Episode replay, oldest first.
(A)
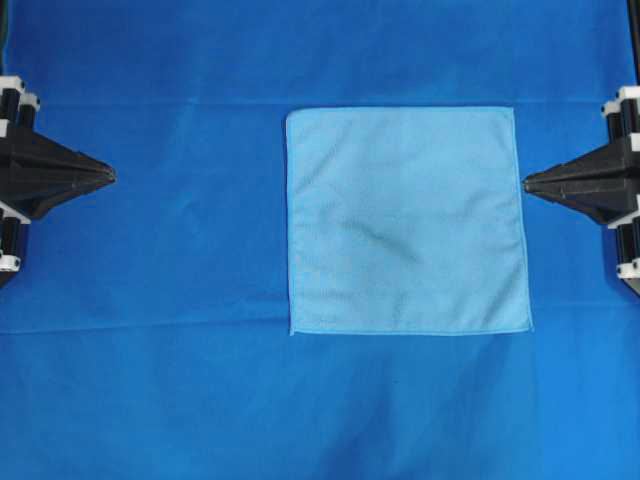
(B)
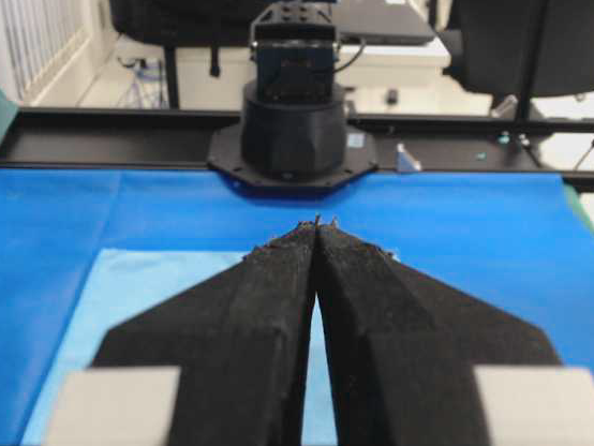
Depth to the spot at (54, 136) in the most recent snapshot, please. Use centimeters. 90.0
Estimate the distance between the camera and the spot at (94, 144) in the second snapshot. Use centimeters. 88.3
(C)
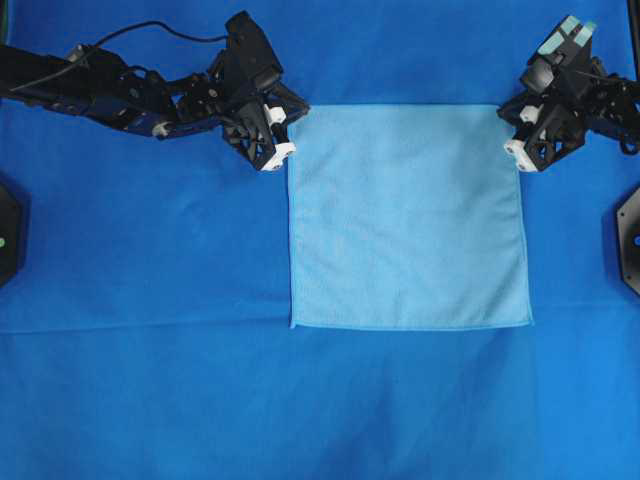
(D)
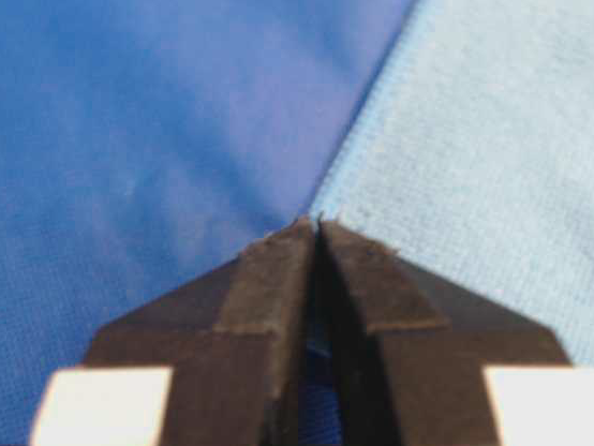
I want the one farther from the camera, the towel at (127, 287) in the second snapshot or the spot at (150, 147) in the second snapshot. spot at (150, 147) in the second snapshot
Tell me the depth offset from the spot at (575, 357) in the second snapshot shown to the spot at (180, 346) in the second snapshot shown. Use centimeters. -47.5
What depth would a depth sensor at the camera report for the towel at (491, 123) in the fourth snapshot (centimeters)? 17.9
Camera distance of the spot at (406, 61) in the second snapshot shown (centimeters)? 150.2
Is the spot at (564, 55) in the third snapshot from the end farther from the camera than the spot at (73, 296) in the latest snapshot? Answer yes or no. yes
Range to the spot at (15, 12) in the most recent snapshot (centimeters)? 17.1
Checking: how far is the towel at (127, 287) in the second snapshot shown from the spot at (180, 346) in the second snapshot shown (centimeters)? 55.7
